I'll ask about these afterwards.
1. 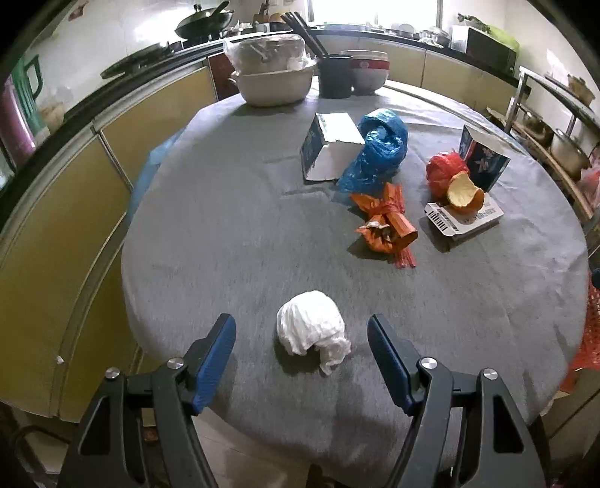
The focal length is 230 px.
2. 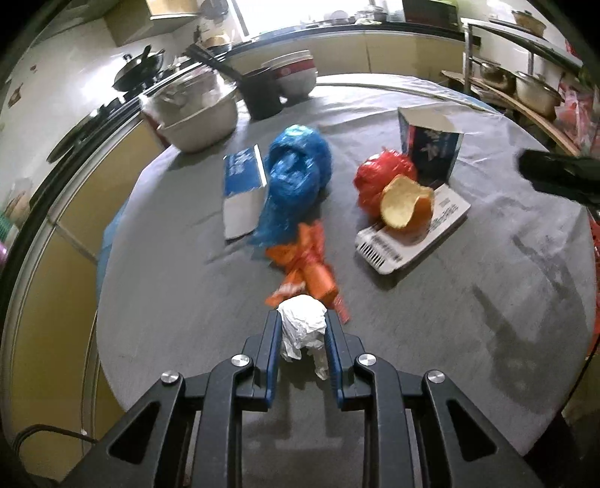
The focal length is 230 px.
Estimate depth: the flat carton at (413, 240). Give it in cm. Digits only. 16.8
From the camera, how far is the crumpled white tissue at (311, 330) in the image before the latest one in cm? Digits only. 12.6
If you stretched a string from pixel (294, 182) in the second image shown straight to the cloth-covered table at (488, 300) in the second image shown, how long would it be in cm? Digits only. 19.3
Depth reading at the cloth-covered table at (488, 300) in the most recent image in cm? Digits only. 13.9
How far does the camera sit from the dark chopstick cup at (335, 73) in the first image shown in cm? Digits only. 36.9
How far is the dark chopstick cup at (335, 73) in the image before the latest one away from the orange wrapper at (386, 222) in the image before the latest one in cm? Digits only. 40.1
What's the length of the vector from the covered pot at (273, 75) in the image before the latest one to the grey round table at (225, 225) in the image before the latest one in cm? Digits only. 31.8
